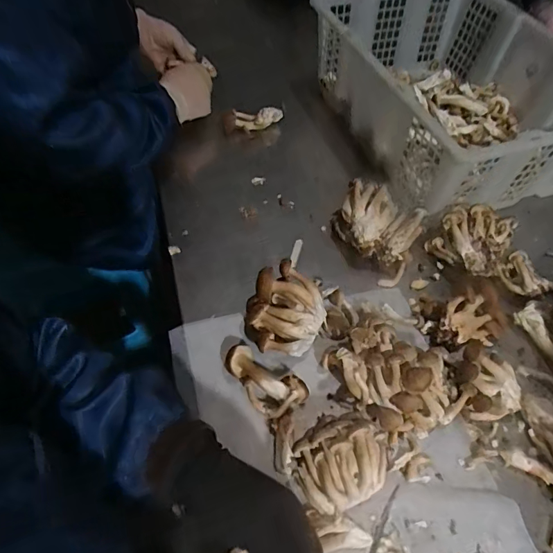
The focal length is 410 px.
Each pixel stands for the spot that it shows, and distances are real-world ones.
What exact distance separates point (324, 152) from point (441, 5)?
33.9 centimetres

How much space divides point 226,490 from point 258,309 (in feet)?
0.655

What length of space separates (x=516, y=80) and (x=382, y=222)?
42.7cm

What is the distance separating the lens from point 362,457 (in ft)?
1.290

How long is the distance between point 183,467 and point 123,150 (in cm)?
41.5

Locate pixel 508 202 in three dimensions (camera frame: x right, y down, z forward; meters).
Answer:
(0.365, -0.117, 0.649)

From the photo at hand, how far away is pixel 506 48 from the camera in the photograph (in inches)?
28.98

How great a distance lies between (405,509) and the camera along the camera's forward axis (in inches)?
16.11

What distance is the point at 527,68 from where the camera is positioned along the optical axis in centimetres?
71.2

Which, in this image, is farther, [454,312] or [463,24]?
[463,24]

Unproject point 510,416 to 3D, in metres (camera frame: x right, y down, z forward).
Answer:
(0.265, 0.158, 0.469)

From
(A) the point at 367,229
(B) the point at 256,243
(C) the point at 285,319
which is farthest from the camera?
(B) the point at 256,243

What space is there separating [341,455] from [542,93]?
2.258ft

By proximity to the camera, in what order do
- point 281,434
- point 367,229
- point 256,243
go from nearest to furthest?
point 281,434
point 367,229
point 256,243

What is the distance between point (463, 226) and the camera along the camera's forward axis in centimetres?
56.8

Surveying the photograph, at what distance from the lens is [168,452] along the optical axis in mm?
323

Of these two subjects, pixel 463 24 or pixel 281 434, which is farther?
pixel 463 24

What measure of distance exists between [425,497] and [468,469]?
0.056m

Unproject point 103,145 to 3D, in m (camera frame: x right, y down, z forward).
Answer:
(-0.219, -0.166, 0.522)

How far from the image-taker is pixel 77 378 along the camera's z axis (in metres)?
0.351

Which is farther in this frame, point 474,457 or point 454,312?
point 454,312

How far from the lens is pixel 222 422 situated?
0.463 meters

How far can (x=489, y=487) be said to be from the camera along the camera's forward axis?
1.396ft
